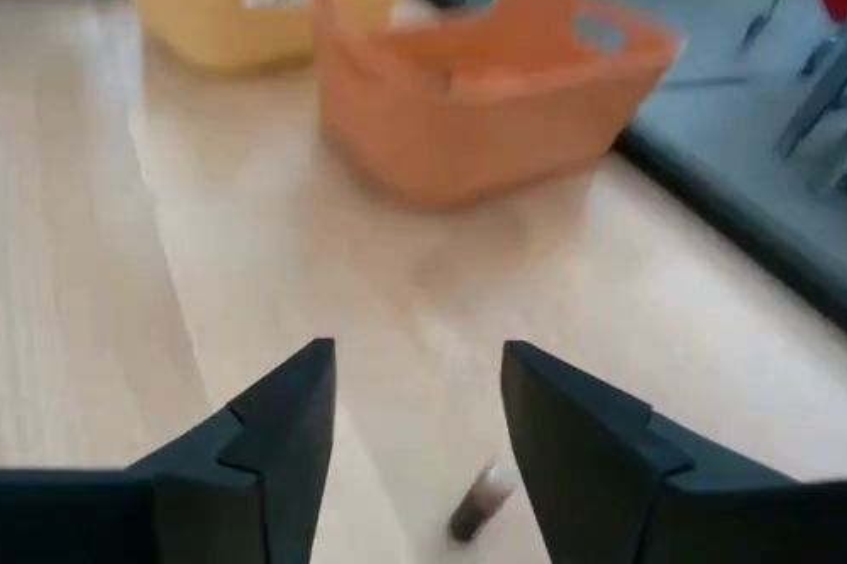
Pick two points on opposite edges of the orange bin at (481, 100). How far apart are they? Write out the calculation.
Real span ~ 19.6 cm
Edge pixels: (320, 105), (665, 67)
Span in pixels = sqrt((665 - 320)**2 + (105 - 67)**2) = 347 px
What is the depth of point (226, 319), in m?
0.235
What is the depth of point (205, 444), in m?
0.065
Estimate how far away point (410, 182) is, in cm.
29.4
